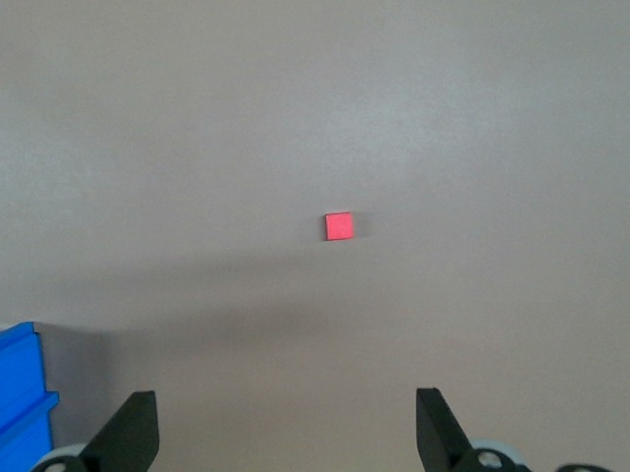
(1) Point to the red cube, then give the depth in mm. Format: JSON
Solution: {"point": [339, 226], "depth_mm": 616}
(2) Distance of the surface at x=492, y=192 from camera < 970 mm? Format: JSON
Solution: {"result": true}
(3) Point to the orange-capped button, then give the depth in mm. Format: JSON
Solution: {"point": null, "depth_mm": null}
